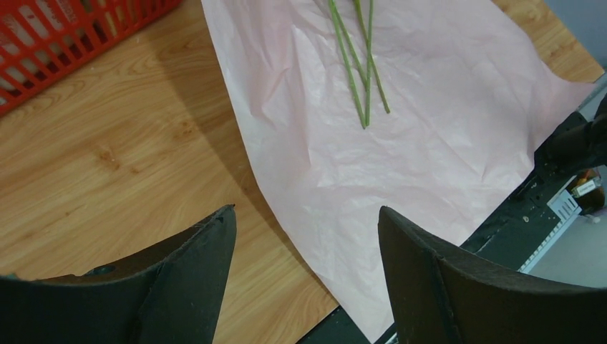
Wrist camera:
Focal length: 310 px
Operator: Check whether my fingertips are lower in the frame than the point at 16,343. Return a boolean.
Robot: False.
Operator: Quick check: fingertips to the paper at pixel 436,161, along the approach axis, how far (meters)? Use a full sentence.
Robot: Looking down the gripper's axis, the fingertips are behind the paper at pixel 436,161 by 0.206 m.
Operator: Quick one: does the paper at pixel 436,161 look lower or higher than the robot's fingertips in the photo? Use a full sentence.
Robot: The paper at pixel 436,161 is higher in the photo.
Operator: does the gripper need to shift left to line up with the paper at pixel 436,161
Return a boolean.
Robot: false
